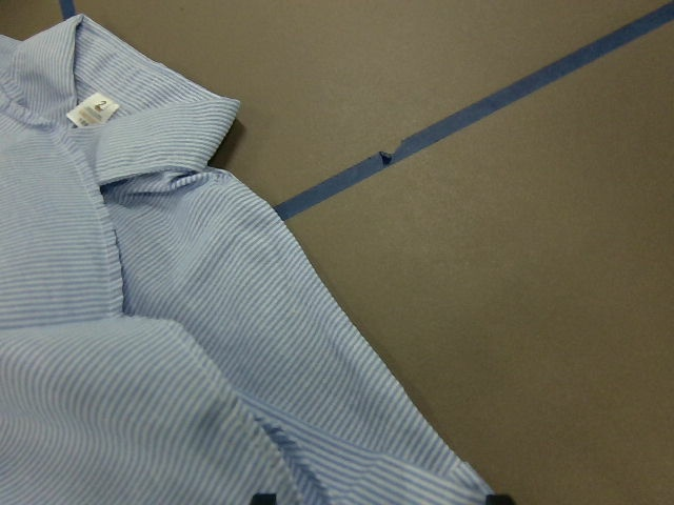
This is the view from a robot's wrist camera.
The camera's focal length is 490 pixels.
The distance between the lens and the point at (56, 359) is 165 mm.
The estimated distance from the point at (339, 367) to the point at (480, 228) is 82 mm.
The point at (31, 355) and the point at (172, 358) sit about 52 mm from each other.
